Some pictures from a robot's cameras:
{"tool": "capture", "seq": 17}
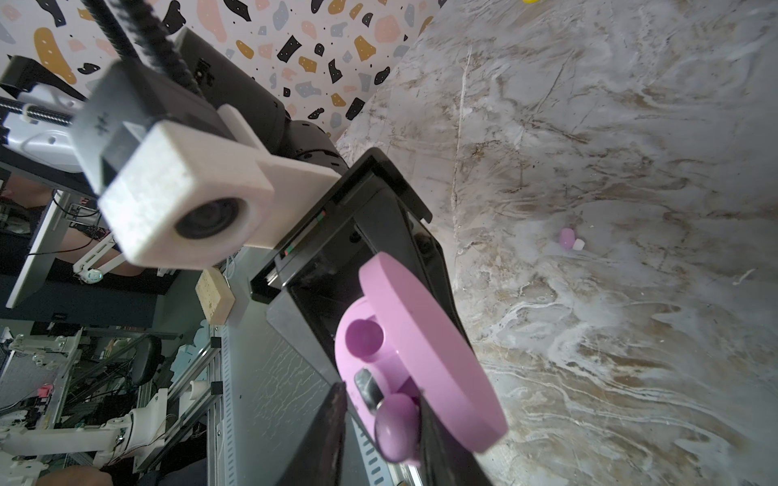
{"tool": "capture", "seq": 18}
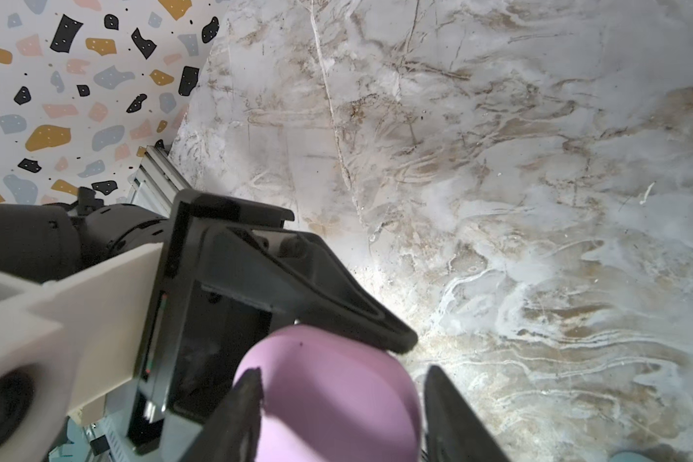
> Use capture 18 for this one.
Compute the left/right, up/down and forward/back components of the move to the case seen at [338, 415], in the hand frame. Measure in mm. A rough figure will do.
left: 0, down: 5, back: 5
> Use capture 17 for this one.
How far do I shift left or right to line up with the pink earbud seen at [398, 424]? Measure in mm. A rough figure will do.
right: 6
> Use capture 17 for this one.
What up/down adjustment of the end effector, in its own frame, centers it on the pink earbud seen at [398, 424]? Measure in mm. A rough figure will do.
down: 4
